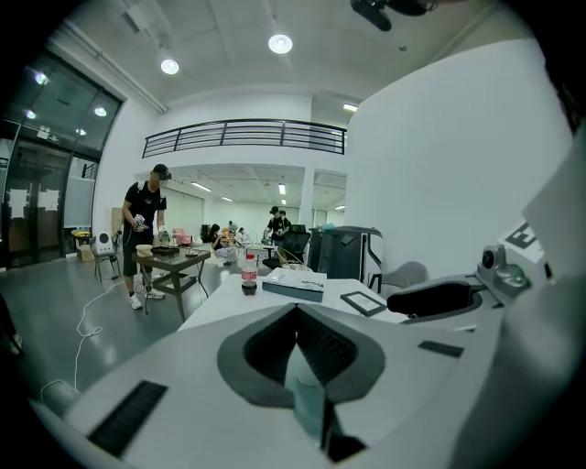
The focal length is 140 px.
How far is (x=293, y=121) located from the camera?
9.221ft

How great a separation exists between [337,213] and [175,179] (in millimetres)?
6424

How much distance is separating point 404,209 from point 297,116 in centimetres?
344.7

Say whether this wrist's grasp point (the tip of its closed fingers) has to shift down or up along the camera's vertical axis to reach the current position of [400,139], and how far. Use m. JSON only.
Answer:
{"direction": "up", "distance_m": 1.203}

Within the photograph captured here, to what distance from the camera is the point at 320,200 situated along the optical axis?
513.9cm

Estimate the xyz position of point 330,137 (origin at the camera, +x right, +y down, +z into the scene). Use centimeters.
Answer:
(86.6, -241.8, 290.1)

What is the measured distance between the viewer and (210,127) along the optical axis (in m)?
2.826

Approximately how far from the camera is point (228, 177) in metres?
3.947

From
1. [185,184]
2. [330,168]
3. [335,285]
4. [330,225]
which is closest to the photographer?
[335,285]

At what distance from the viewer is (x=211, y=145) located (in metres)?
2.871

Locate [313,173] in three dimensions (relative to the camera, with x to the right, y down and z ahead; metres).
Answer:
(0.409, -1.360, 2.801)

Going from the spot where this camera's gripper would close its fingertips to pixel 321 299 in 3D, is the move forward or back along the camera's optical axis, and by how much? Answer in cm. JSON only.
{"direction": "forward", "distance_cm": 38.1}

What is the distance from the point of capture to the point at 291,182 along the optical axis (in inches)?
166.19

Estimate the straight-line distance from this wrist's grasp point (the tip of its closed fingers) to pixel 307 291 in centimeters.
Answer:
42.7

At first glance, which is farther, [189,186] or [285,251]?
[189,186]

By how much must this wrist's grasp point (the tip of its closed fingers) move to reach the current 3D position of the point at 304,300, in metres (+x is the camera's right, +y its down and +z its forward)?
(0.030, 0.192, 0.393)

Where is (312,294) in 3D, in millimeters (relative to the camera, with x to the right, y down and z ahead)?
(69, 218, 500)

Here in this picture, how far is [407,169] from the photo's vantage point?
45.67 inches

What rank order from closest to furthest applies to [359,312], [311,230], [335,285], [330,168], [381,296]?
[359,312] → [335,285] → [381,296] → [311,230] → [330,168]

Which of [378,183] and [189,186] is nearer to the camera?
[378,183]

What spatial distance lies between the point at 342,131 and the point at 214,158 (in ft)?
10.366

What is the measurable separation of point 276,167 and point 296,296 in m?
3.007

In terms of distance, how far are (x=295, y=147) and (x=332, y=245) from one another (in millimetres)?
2644

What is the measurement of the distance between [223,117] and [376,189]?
4.157m

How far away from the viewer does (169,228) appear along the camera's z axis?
4.506 metres

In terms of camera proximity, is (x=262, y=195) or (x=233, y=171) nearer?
(x=233, y=171)

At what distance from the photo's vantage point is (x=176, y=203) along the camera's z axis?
15.383 feet
